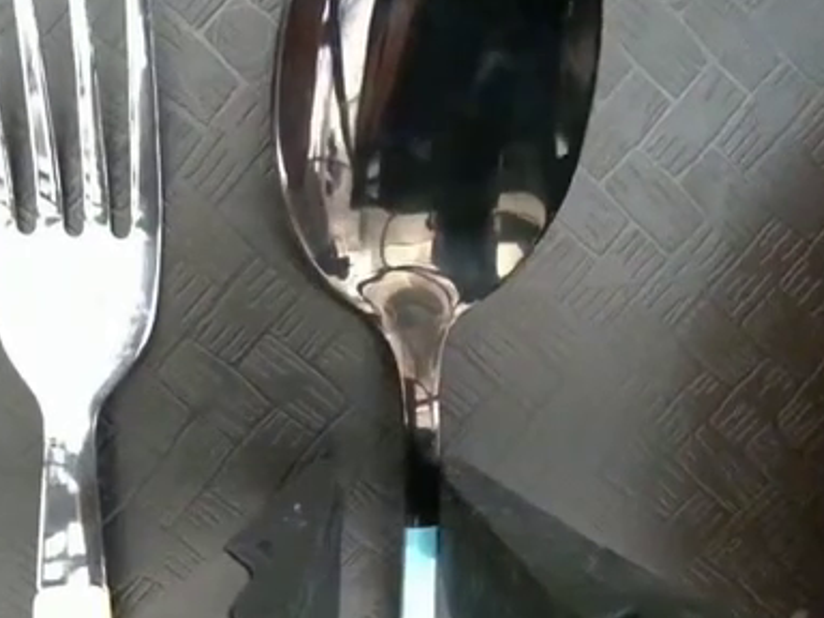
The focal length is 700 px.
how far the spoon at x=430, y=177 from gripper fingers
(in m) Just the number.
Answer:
0.049
